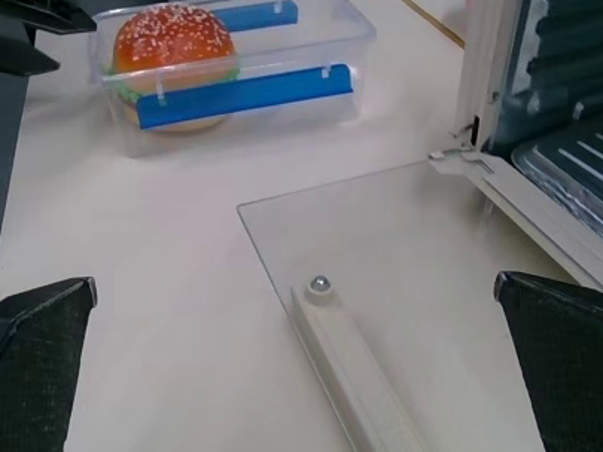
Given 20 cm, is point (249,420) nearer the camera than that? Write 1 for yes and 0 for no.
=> 0
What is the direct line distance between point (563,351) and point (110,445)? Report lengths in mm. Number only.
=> 211
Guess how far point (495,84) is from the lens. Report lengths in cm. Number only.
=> 32.3
